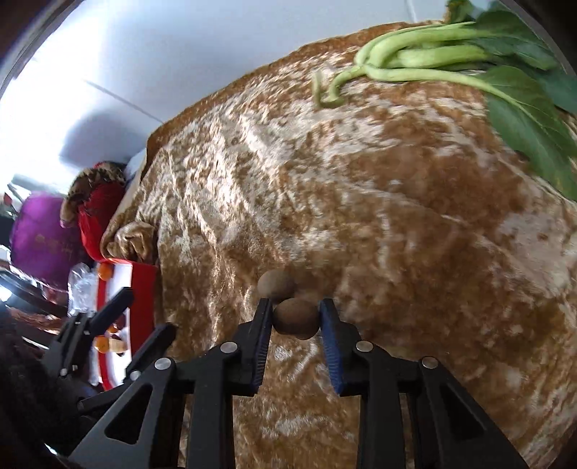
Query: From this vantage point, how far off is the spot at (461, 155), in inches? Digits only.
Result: 3.3
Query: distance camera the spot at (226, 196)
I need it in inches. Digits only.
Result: 6.9
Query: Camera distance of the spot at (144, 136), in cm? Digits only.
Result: 32.6
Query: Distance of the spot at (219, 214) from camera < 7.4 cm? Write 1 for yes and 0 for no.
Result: 0
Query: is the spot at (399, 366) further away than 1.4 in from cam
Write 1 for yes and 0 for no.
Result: 1
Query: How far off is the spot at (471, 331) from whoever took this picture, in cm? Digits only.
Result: 7.6
